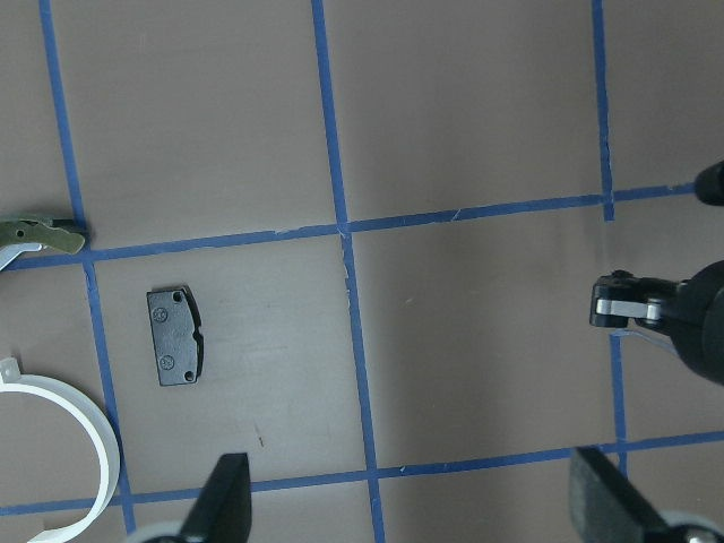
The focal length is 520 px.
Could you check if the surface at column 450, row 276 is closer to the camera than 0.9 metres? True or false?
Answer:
true
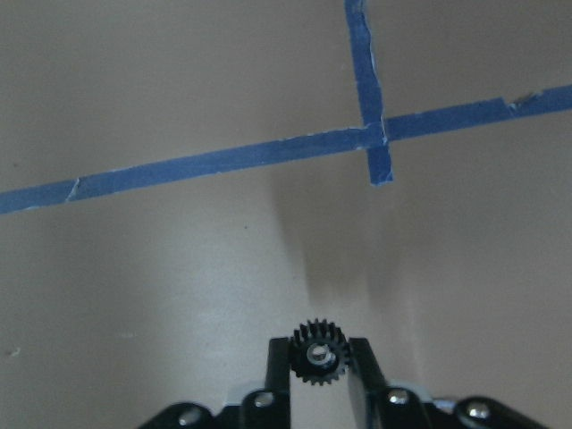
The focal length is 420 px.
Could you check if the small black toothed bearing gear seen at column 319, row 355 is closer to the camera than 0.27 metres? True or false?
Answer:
true
